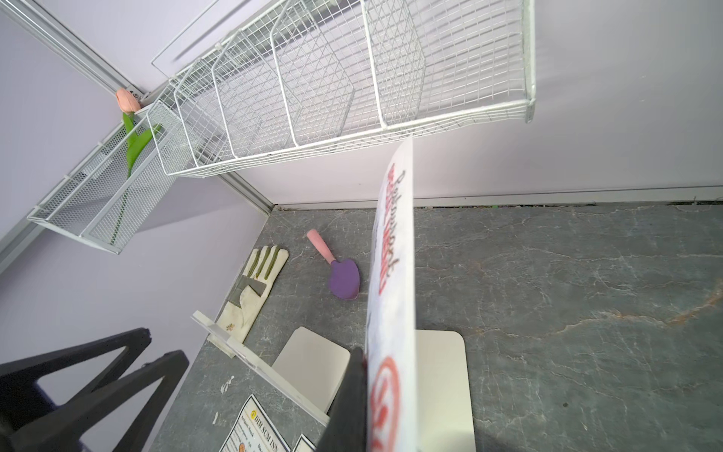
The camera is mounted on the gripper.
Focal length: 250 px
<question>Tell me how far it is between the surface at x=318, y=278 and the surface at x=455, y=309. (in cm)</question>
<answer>roughly 30.0 cm</answer>
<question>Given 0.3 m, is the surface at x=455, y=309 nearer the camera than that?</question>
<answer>No</answer>
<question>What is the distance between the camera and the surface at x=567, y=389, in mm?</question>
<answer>I'd estimate 301 mm.</answer>
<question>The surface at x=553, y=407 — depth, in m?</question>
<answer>0.299 m.</answer>
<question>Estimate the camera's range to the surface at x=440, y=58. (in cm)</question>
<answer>31.8 cm.</answer>
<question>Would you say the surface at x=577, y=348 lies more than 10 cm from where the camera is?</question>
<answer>Yes</answer>
